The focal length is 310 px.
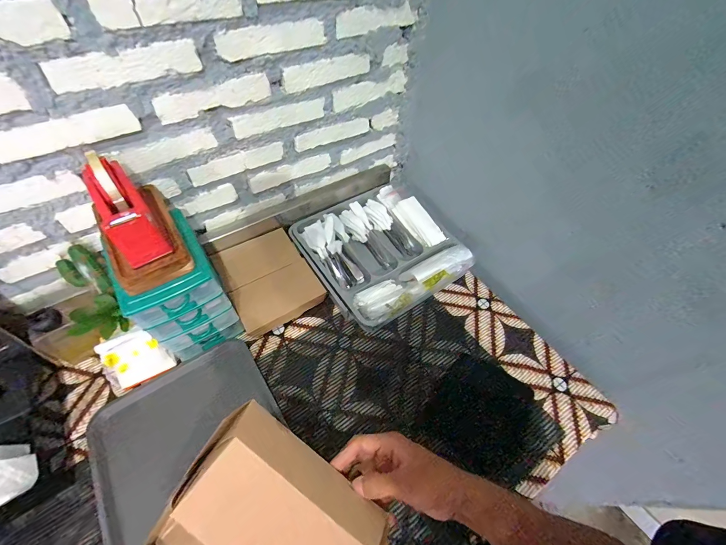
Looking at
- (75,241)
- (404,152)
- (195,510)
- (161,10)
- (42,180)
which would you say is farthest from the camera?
(404,152)

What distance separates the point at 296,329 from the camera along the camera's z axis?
673mm

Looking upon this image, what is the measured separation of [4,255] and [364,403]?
67.4 cm

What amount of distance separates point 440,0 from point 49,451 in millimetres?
1093

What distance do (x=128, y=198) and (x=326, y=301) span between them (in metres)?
0.40

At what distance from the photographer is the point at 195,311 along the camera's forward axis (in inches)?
21.12

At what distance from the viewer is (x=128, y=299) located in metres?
0.47

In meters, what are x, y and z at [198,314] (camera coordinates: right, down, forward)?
(-0.288, 0.074, 0.540)

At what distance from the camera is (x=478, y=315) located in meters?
0.70

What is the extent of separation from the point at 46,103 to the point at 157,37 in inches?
6.92

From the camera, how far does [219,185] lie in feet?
2.14

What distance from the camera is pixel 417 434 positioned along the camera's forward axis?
55.4 centimetres

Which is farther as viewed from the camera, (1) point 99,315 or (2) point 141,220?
(1) point 99,315

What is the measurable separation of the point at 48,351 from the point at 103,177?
37.7cm

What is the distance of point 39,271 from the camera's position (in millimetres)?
557

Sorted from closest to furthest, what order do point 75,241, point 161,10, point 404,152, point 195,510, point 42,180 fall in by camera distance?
point 195,510 < point 161,10 < point 42,180 < point 75,241 < point 404,152

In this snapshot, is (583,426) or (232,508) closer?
(232,508)

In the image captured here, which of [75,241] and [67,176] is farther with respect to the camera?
[75,241]

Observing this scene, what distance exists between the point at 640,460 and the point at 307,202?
3.335ft

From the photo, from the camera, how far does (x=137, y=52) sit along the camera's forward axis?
1.443 ft

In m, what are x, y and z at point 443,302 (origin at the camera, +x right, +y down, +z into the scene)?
(0.188, 0.070, 0.718)

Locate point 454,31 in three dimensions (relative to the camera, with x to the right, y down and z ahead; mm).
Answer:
(184, -484, 619)

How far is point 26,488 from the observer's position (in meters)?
0.45
